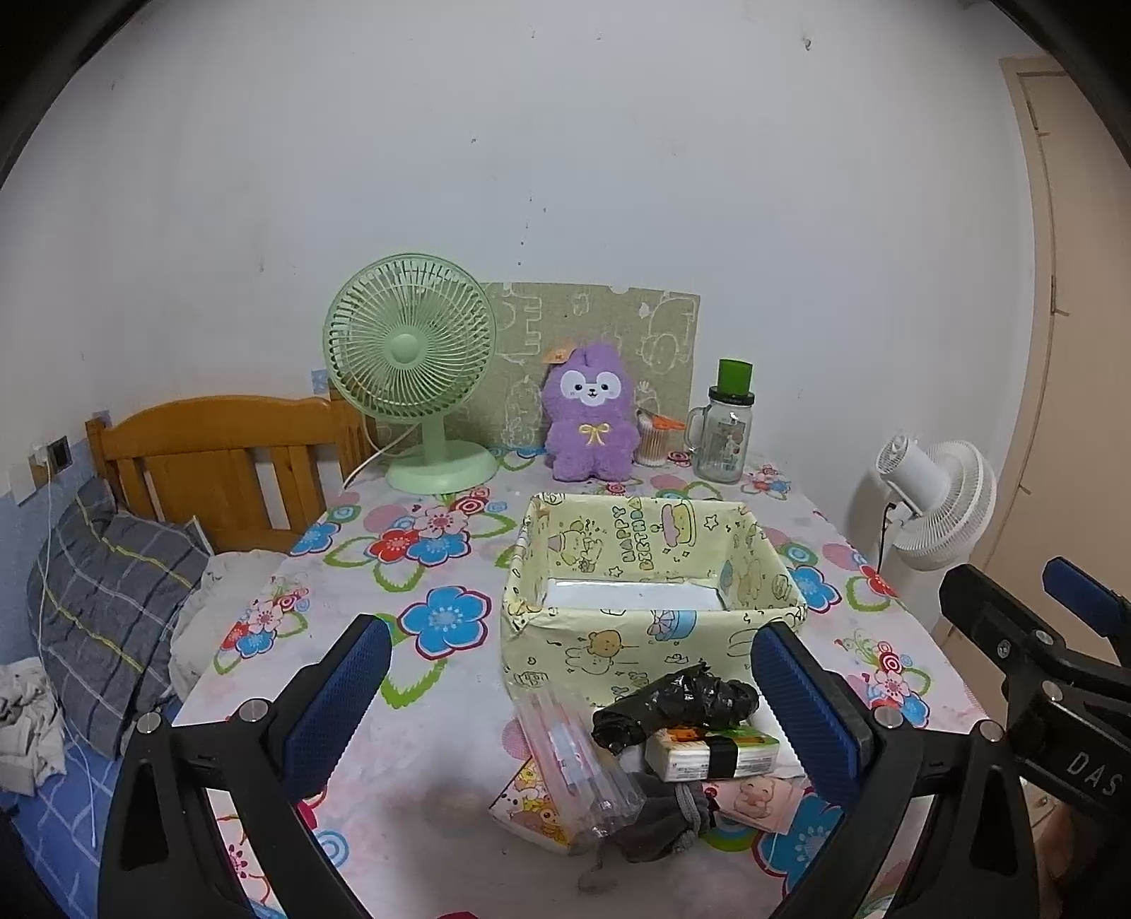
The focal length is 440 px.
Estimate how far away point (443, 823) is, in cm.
19.7
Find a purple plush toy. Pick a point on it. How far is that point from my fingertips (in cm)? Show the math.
Where the fingertips would meet: at (569, 607), depth ≈ 13.1 cm
Purple plush toy: at (587, 394), depth ≈ 62.0 cm
Ahead = object depth - fingertip depth = 62.0 - 13.1 = 48.9 cm
Right of the fingertips ≈ 2.5 cm
Down from the fingertips ≈ -18.0 cm
Straight-line distance = √(ahead² + right² + down²) = √(48.9² + 2.5² + (-18.0)²) = 52.2 cm
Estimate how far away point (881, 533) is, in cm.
70.5
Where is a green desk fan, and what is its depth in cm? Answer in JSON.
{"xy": [410, 326], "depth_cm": 44.0}
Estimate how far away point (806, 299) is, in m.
0.651
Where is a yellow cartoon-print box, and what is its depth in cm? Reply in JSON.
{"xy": [602, 655], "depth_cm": 25.3}
